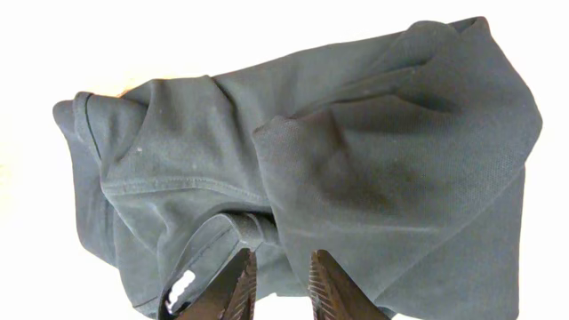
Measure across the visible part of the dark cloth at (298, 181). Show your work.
Actual size ≈ 17.4 cm
Edges: (296, 53), (301, 295)
Size in pixels = √((301 − 296)² + (295 − 53)²) = 242 px
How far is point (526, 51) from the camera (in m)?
0.15
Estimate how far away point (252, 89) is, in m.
0.18
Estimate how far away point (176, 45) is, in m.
0.21
